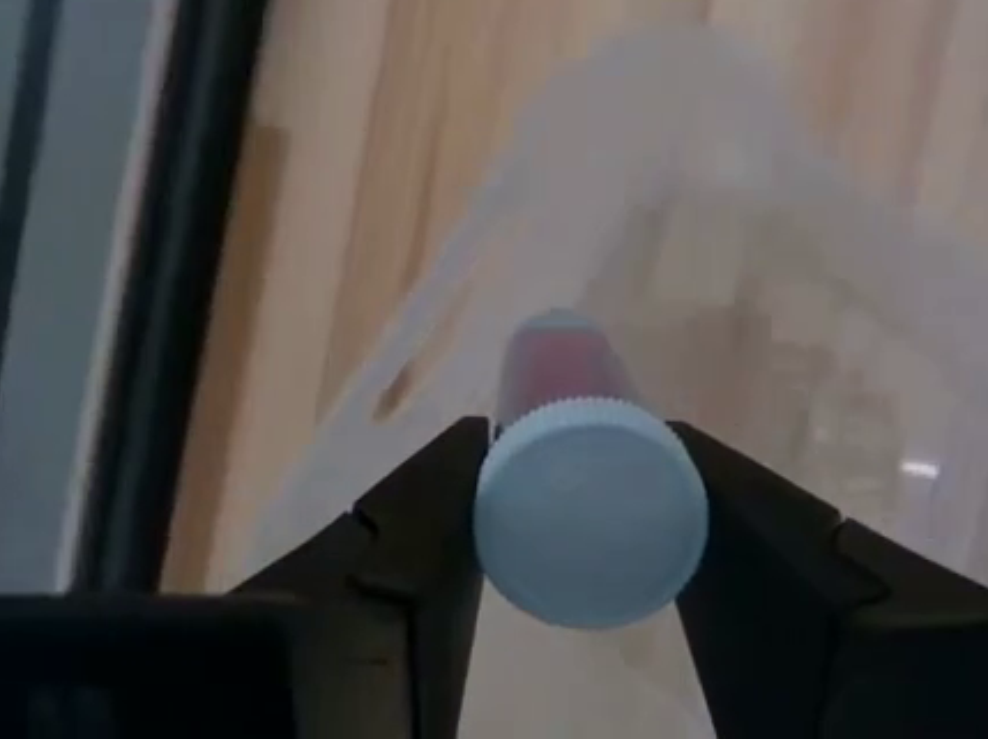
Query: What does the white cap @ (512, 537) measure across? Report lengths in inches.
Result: about 1.0 inches
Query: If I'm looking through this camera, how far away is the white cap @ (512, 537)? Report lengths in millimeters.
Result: about 81 millimeters
